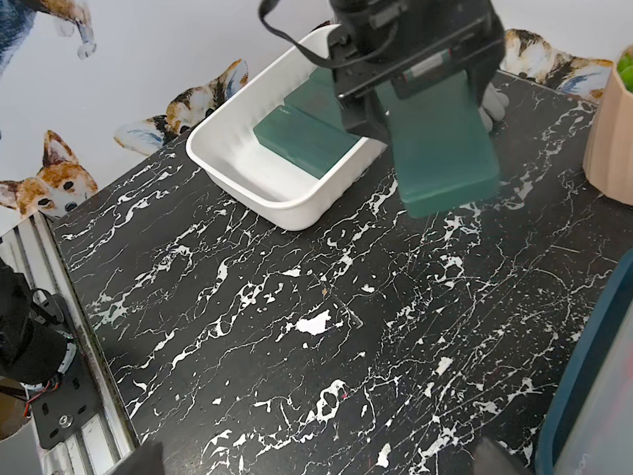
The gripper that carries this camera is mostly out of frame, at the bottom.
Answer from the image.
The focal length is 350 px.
tool tip to the white storage box @ (298, 206) along axis: 0.340 m
lateral correction for the white storage box @ (298, 206): Left
